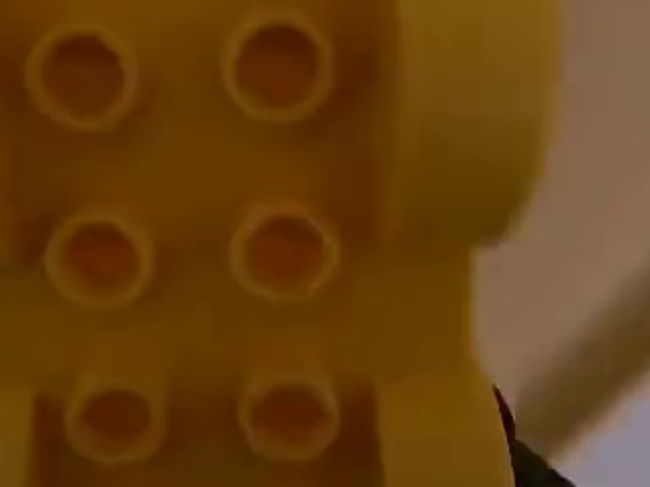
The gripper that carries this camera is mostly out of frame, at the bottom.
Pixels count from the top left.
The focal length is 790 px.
[INFO] depth of the block (centimeters): 7
[INFO] vertical aim offset for the block, gripper frame (centimeters): up: 5
